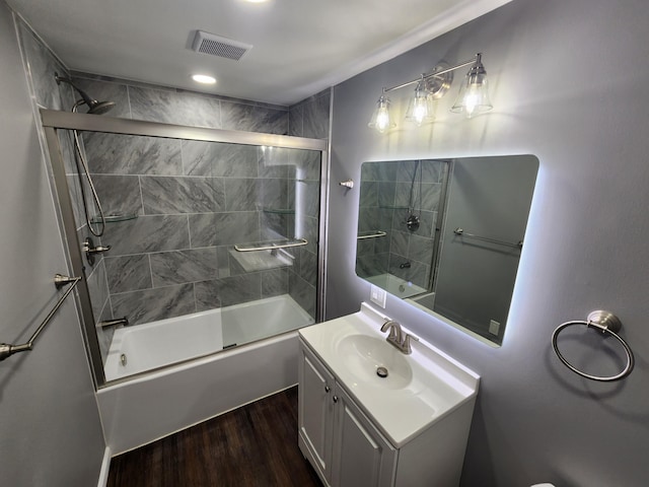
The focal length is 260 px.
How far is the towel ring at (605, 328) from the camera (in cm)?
77.3
